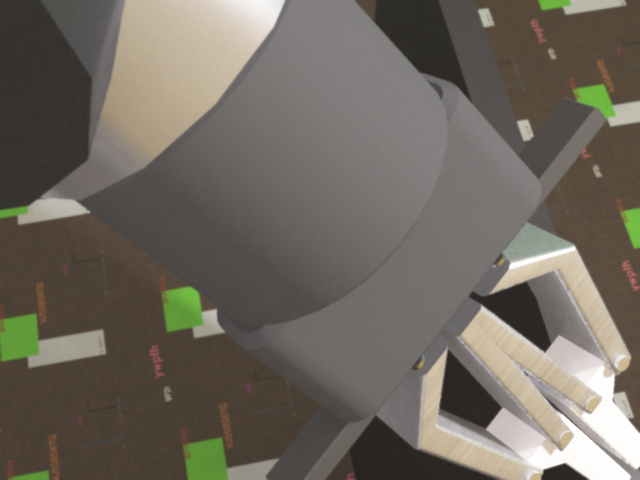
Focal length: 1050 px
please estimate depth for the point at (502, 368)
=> 28.5 centimetres.
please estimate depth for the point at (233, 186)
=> 20.4 centimetres.
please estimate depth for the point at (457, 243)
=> 26.1 centimetres.
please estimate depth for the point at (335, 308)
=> 24.9 centimetres.
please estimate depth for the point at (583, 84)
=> 191.3 centimetres.
